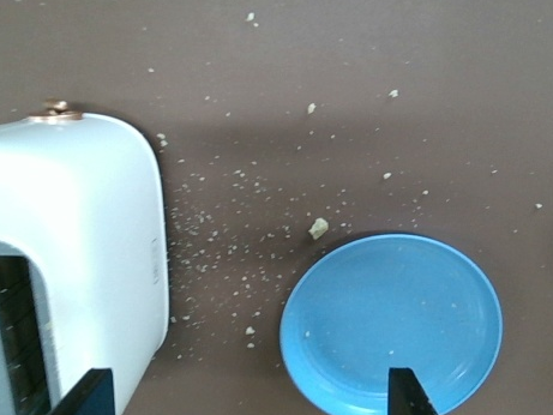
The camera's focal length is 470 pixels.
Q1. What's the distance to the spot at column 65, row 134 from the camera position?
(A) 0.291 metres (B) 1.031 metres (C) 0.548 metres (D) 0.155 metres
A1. A

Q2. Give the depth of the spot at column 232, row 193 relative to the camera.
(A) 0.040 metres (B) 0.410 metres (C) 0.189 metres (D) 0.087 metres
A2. B

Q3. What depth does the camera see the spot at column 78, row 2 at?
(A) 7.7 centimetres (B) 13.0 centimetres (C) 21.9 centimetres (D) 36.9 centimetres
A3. D

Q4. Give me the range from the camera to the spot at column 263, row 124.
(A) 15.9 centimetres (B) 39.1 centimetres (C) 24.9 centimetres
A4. B

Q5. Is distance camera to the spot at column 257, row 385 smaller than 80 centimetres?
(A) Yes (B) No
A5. A

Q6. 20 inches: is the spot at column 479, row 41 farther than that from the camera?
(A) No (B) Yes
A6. A

